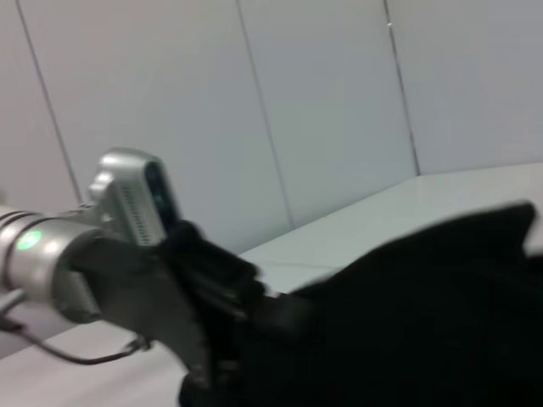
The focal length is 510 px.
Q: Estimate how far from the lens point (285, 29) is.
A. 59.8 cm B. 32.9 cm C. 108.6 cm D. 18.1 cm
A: C
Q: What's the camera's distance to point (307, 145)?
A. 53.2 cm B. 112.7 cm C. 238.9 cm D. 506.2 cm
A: B
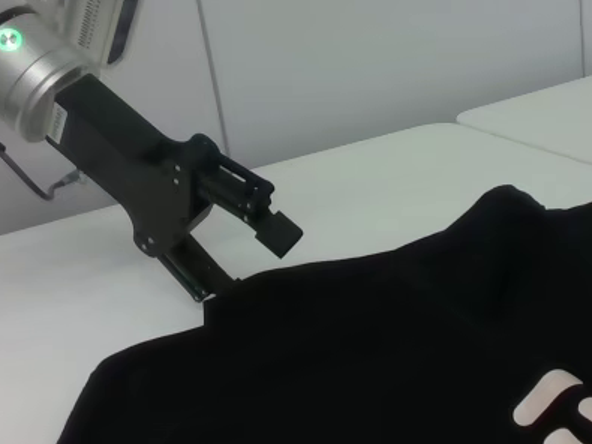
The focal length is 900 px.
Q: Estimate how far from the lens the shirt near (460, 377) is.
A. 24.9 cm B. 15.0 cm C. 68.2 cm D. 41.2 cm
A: D
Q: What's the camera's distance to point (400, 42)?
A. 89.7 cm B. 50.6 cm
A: A
